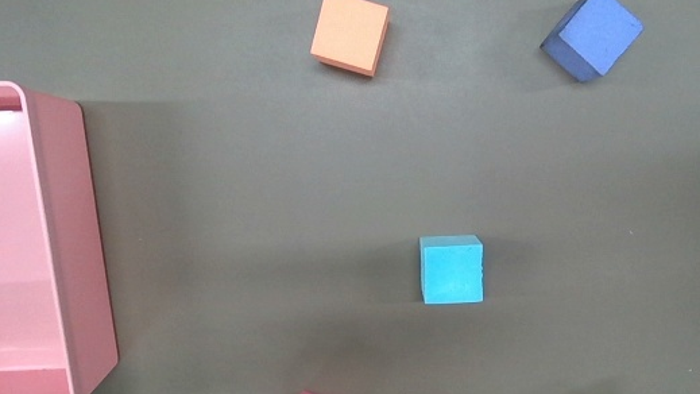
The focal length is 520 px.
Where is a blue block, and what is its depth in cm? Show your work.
Position in the image: (592, 37)
Opposite edges: (568, 13), (616, 58)
Span in the image = √((616 − 568)² + (58 − 13)²) = 66 px
Actual span ≈ 6.3 cm
Distance = focal length × actual span / span in the image = 520 × 6.3 / 66 = 49.6 cm
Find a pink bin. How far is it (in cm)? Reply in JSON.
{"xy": [34, 327], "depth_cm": 59.1}
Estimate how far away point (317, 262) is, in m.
0.59
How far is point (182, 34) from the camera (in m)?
0.54
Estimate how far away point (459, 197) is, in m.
0.57
